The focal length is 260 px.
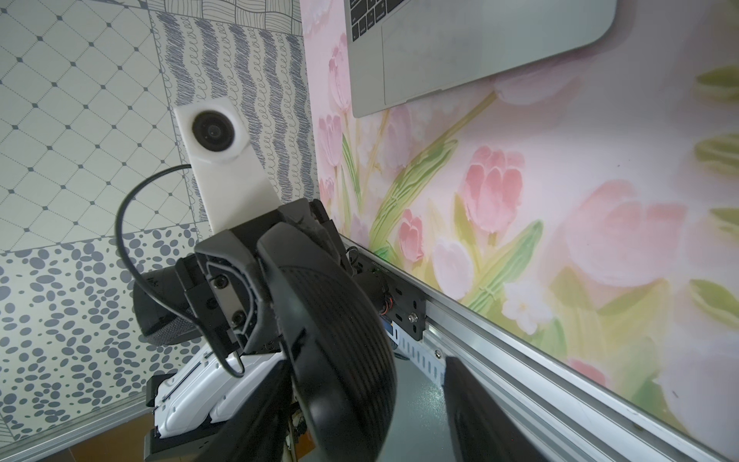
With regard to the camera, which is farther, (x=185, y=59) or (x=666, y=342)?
(x=185, y=59)

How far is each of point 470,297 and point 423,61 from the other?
238mm

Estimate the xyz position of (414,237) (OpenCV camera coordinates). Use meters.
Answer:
(0.065, 0.014, 0.343)

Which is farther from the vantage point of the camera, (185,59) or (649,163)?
(185,59)

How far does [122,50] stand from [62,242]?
12.72 inches

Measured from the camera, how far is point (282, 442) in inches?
3.28

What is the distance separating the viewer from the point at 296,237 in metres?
0.105

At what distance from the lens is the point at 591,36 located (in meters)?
0.154

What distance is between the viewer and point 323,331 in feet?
0.231

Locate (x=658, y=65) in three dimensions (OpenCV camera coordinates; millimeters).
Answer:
(160, -81, 141)

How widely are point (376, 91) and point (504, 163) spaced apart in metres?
0.197

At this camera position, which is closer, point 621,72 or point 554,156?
point 621,72

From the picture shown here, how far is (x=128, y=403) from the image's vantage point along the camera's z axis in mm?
539

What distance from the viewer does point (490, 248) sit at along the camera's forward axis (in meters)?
0.250

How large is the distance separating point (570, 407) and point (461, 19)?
1.042 ft

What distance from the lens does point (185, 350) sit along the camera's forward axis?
0.587m

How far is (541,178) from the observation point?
0.201 metres

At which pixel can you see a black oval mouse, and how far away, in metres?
(340, 339), 0.071 metres
